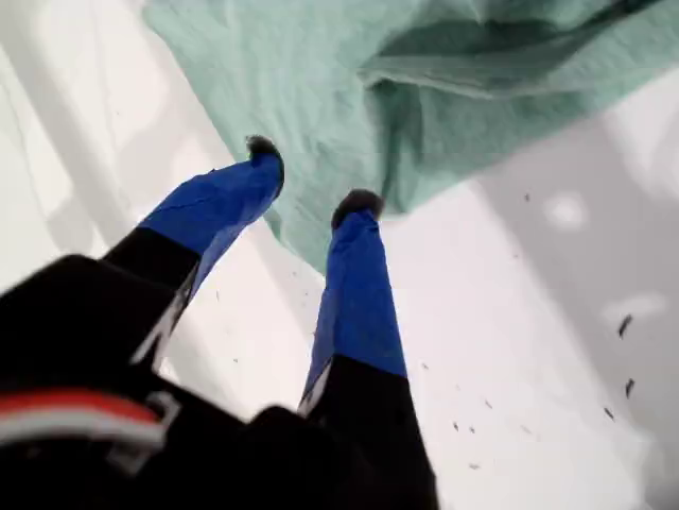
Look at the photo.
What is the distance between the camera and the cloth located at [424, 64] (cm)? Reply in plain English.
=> From the viewpoint of this photo, the cloth located at [424, 64] is 21.2 cm away.
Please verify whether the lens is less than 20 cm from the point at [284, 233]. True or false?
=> False
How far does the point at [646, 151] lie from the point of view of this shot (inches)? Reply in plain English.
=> The z-distance from the camera to the point at [646, 151] is 7.6 in.
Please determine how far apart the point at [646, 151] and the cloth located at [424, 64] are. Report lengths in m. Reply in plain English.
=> Measured point to point, the point at [646, 151] and the cloth located at [424, 64] are 0.090 m apart.
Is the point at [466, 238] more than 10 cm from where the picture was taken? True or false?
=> True
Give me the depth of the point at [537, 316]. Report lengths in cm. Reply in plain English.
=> Along the camera's viewing axis, the point at [537, 316] is 24.3 cm out.
